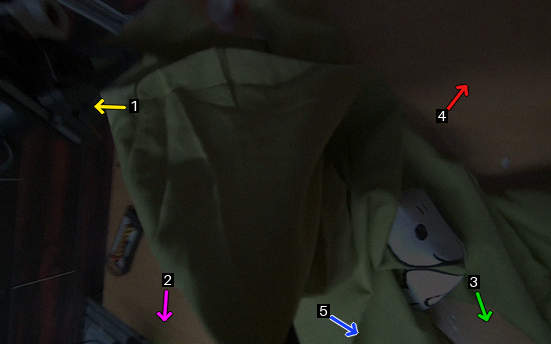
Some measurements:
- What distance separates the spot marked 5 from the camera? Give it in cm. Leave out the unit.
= 25.6
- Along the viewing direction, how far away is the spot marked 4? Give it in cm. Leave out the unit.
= 25.0
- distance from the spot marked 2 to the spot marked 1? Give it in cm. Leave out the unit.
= 43.8
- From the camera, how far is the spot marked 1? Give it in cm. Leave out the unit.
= 20.3
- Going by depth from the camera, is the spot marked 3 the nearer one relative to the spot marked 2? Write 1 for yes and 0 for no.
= 1
